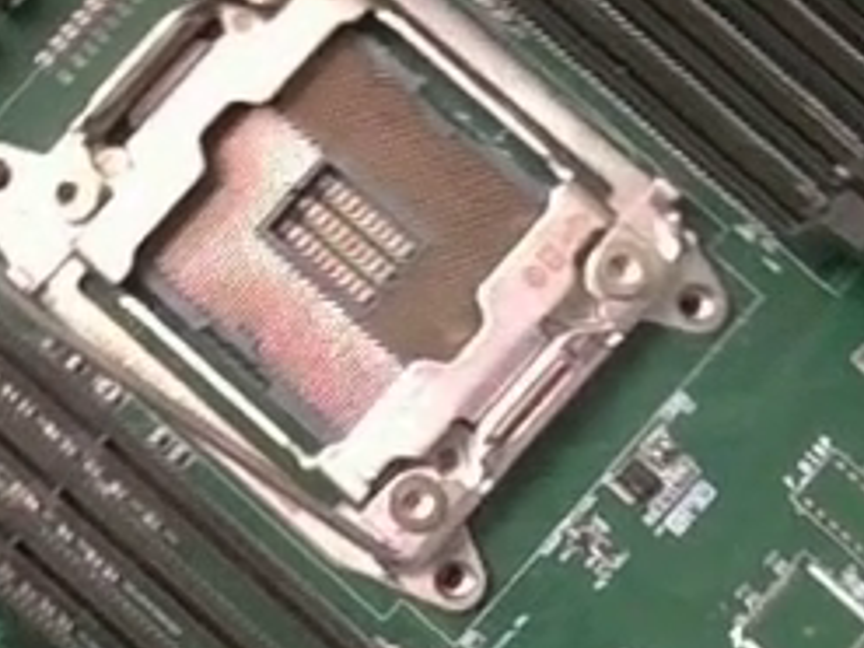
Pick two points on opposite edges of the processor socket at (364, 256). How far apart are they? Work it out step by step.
Physical span: about 8.4 cm
Edge pixels: (134, 55), (551, 420)
Apparent span = sqrt((551 - 134)^2 + (420 - 55)^2) = 554 px
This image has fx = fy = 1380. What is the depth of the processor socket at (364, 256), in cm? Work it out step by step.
Distance from the camera = focal length * physical span / apparent span = 1380 * 8.4 / 554 = 20.9 cm
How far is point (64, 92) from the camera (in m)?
0.21
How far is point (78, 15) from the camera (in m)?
0.21
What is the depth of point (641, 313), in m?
0.21
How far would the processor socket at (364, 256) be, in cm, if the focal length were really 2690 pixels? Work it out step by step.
Distance from the camera = focal length * physical span / apparent span = 2690 * 8.4 / 554 = 40.8 cm
